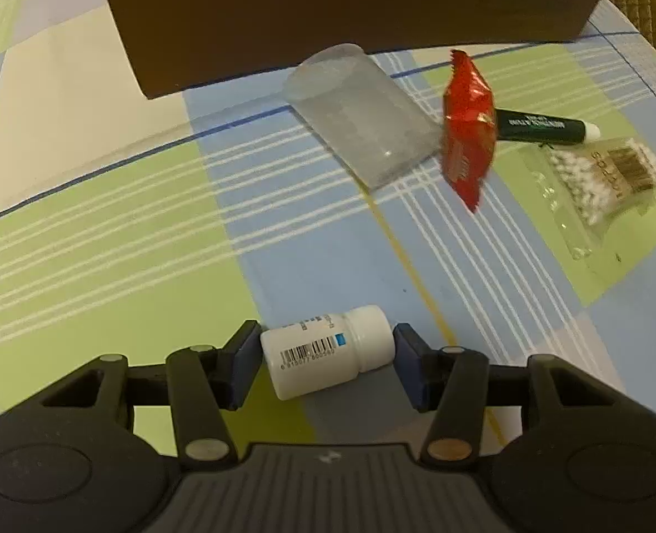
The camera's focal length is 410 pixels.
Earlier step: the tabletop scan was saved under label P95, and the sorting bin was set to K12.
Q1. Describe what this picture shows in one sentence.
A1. A black gripper has its jaws around a small white bottle on a checked tablecloth, with a clear plastic container, a red packet, a dark green tube, a bag of cotton swabs and a brown box further back.

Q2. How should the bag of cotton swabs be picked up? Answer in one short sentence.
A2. Grip it gently so the thin plastic doesn't tear and the swabs don't spill or bend.

Q3. Check which of the red snack packet located at (469,131) and the point at (377,157) is farther from the camera. Reply in plain English.
A3. the point at (377,157)

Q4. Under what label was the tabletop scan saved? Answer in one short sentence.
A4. The tabletop scan was saved under label P95.

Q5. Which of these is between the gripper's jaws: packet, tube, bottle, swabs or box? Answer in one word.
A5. Bottle

Q6. How far is the point at (349,430) from me, looking through this camera? Reply in plain English.
A6. It's 157 mm away.

Q7. From this vantage point, how far off is the small white pill bottle located at (326,350)? Reply in plain English.
A7. 141 mm.

Q8. Can you measure the point at (320,234) to the small white pill bottle located at (326,350)? Reply in plain English.
A8. My estimate is 64 mm.

